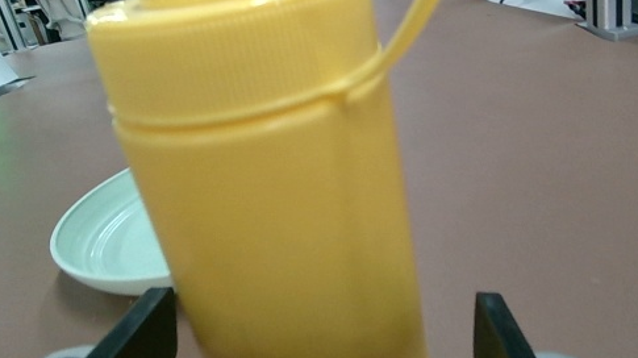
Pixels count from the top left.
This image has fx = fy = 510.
Query: If something struck the plate seen at column 104, row 244 on its right as seen in the photo, would the plate seen at column 104, row 244 move toward the edge or the middle of the frame?
Result: the edge
Query: To move the plate seen at column 104, row 244 toward the middle of the image, do I slide it right or left?
Result: right
